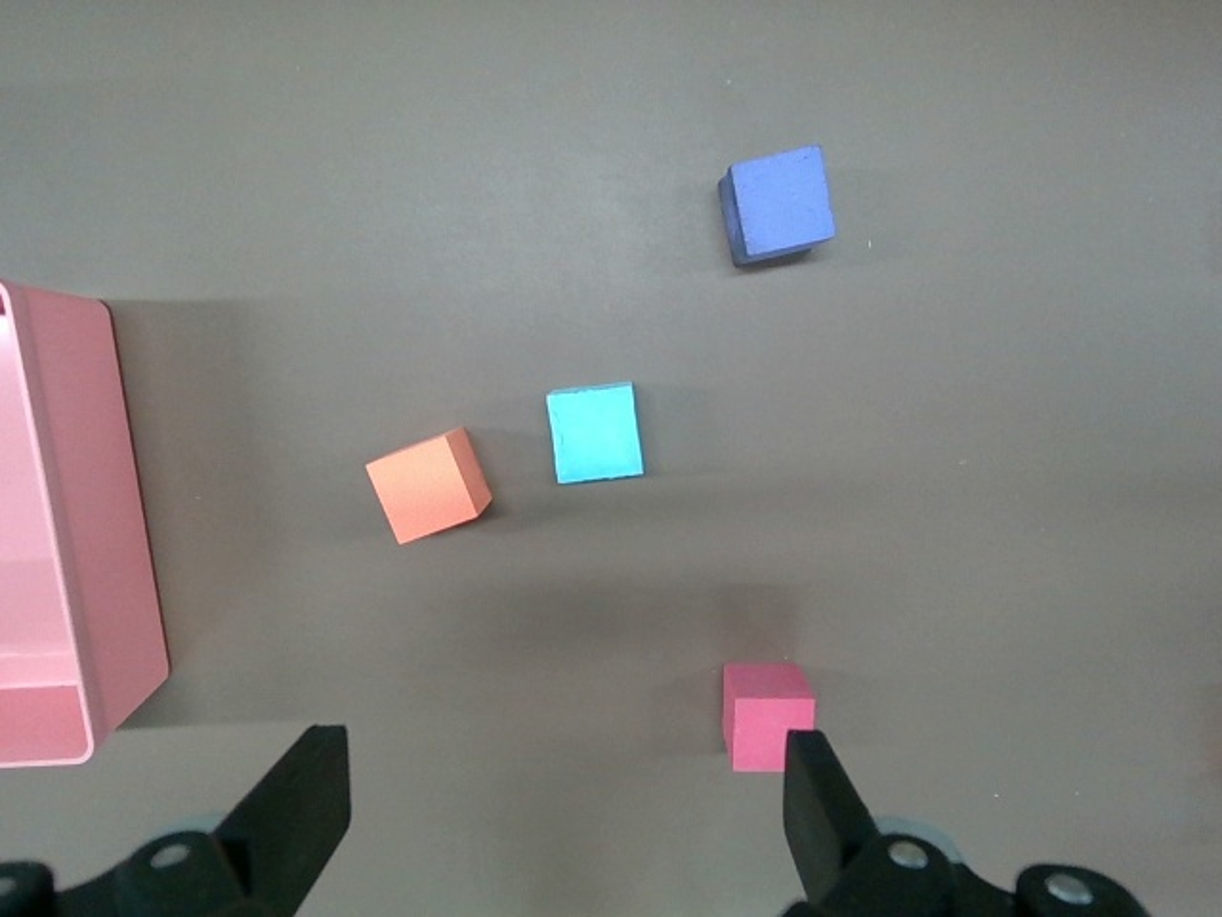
**Question:** Quick one: is the grainy sky-blue foam cube at (x=596, y=438) under 3cm wide? (Y/N)
**Answer:** N

**Question:** What would you say the width of the orange cube at (x=430, y=486) is in centimetres?
**Answer:** about 7.5cm

**Question:** how far away is the grainy sky-blue foam cube at (x=596, y=438) from the orange cube at (x=430, y=486)
Report lengths in centimetres.
**Answer:** about 11.7cm

**Question:** Tell me the distance between the camera and the grainy sky-blue foam cube at (x=596, y=438). Report lengths in centimetres.
**Answer:** about 49.7cm

